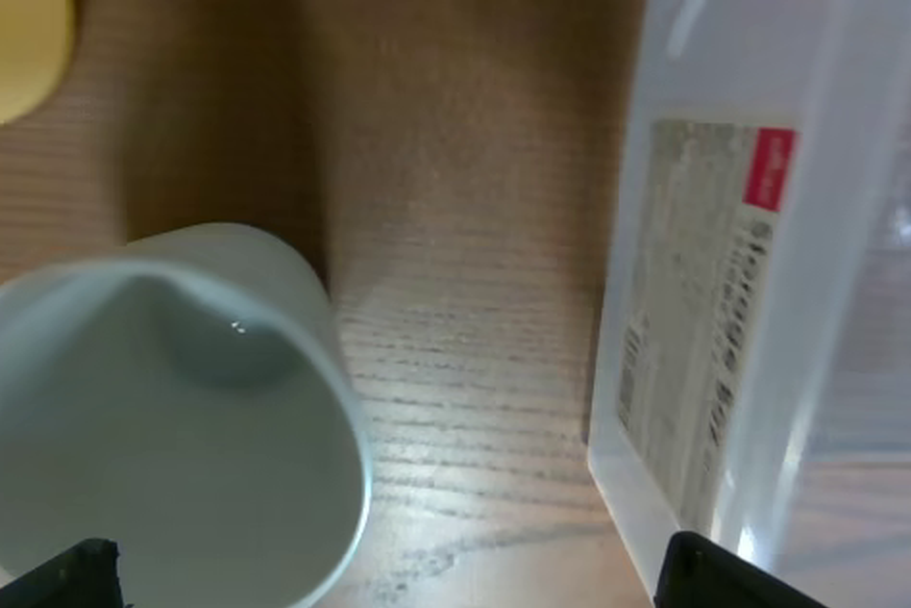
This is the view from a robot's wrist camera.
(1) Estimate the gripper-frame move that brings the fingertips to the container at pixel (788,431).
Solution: right 5.4 inches, down 1.8 inches, forward 4.1 inches
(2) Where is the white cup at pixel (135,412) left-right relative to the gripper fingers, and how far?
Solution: left 2.4 inches
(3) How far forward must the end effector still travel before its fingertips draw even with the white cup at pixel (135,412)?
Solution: 2.6 inches
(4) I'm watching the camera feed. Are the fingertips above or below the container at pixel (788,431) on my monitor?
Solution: below
